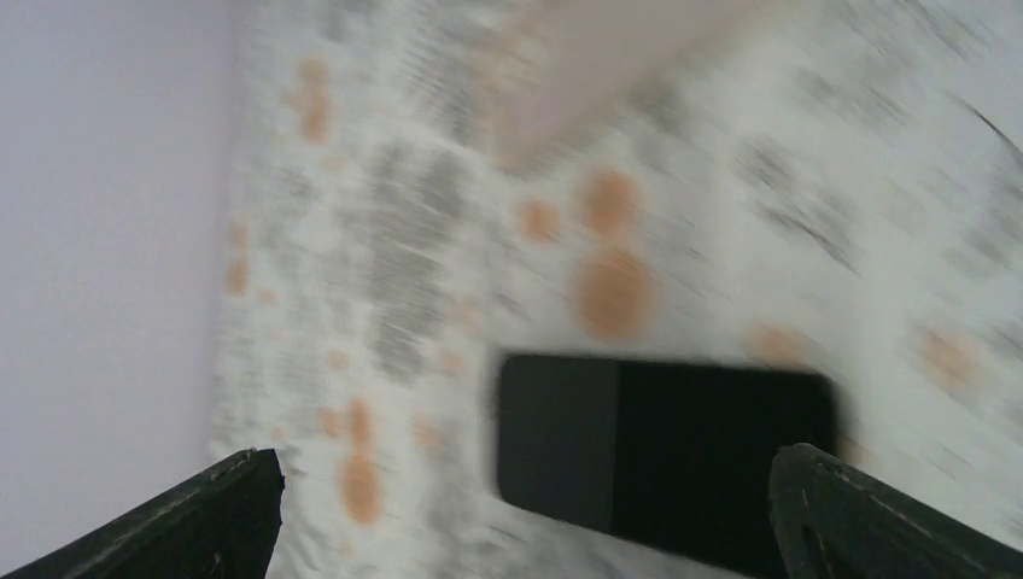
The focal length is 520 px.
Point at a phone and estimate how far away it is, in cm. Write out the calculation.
Position in the image: (641, 440)
Edge pixels: (657, 548), (671, 362)
Size in the image = √((671 - 657)² + (548 - 362)²) = 187 px
True size ≈ 7.0 cm
Distance = focal length · true size / size in the image = 520 · 7.0 / 187 = 19.5 cm
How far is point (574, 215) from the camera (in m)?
0.239
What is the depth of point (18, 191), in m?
0.404
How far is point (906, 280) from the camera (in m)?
0.156
